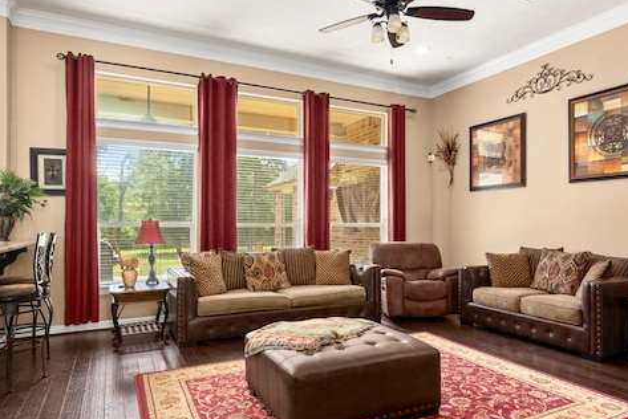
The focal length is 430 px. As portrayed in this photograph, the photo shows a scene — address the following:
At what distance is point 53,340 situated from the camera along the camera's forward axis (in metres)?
4.57

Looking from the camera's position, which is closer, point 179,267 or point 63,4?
point 63,4

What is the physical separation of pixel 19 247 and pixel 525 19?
18.2ft

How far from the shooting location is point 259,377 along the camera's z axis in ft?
9.14

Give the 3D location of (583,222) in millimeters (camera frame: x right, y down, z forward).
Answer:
(3103, 147, 4787)

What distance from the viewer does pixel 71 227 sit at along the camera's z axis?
4820mm

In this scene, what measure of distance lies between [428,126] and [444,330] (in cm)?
370

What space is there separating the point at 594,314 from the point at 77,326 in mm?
5222

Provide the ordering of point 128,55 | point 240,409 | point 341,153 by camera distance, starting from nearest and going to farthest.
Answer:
point 240,409 < point 128,55 < point 341,153

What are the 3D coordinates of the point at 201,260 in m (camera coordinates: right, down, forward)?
(-1.21, 0.56, 4.68)

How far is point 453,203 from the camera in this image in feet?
22.1

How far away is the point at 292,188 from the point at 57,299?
311 cm

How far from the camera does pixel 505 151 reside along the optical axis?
584 centimetres

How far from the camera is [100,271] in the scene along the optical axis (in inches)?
201

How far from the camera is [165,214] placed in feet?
17.8

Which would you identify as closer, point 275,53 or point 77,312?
point 77,312

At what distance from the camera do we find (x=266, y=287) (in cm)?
490

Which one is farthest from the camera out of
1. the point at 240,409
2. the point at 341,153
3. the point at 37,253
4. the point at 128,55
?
the point at 341,153

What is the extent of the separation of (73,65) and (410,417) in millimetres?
4902

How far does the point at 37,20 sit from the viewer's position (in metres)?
4.89

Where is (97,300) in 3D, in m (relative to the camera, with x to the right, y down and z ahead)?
(-2.41, 1.02, 4.91)

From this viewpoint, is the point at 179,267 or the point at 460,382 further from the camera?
the point at 179,267

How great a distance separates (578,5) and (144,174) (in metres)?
5.18
